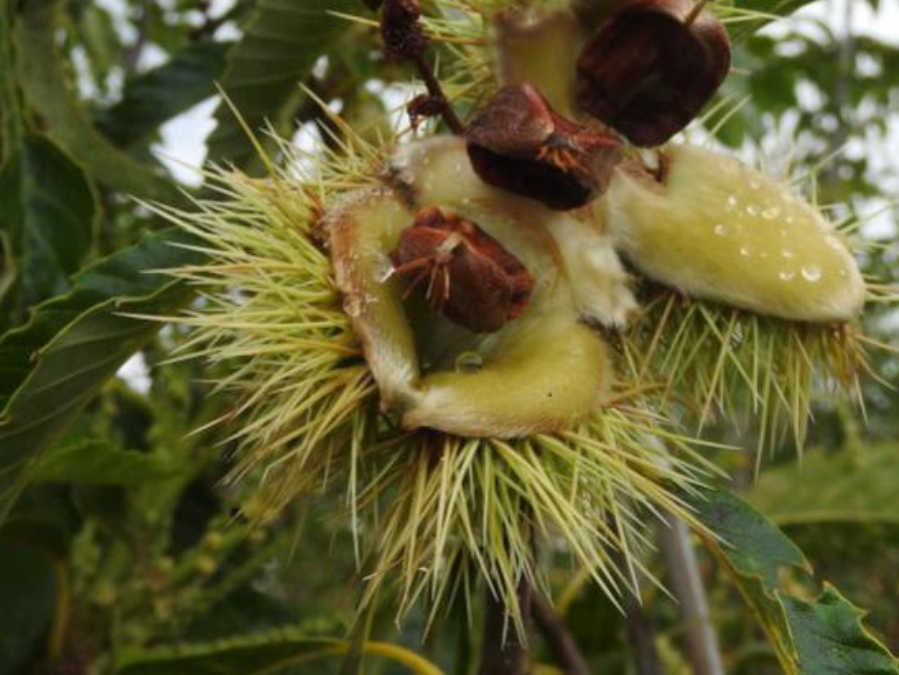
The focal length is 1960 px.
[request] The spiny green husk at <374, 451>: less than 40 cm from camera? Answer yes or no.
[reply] yes
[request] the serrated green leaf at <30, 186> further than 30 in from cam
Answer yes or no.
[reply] no
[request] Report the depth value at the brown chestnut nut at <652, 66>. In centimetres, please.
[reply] about 26.6 cm
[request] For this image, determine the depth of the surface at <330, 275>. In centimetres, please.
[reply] about 26.1 cm
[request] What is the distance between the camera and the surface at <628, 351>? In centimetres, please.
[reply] about 26.9 cm
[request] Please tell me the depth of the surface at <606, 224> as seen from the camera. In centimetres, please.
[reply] about 27.4 cm
